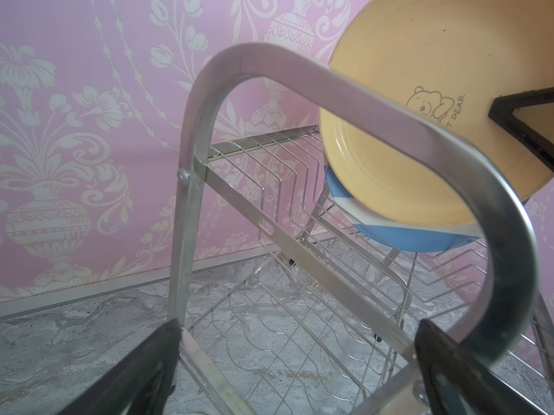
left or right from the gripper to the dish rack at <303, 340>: right
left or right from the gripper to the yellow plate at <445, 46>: right
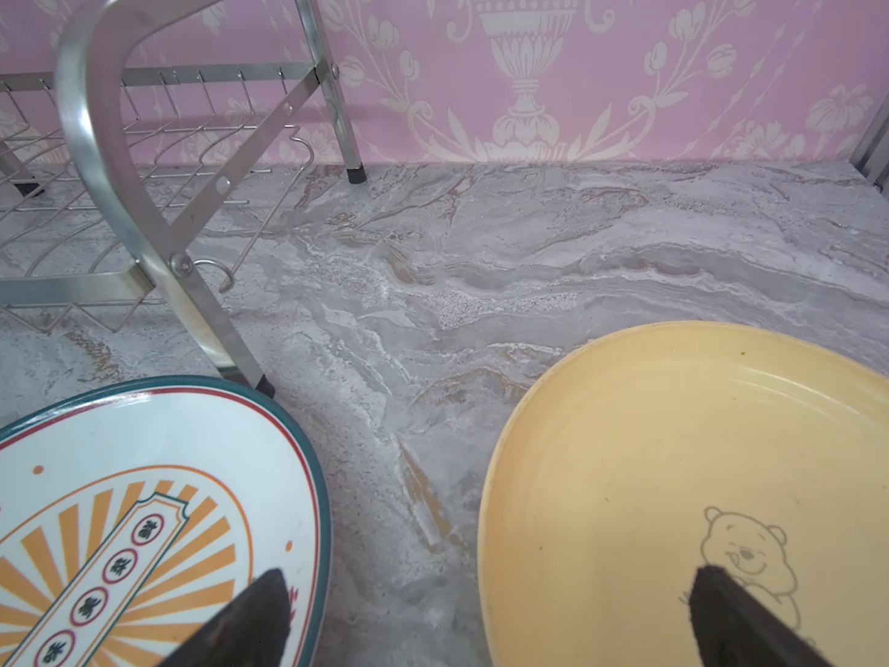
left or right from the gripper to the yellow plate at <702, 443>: right
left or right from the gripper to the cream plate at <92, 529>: left
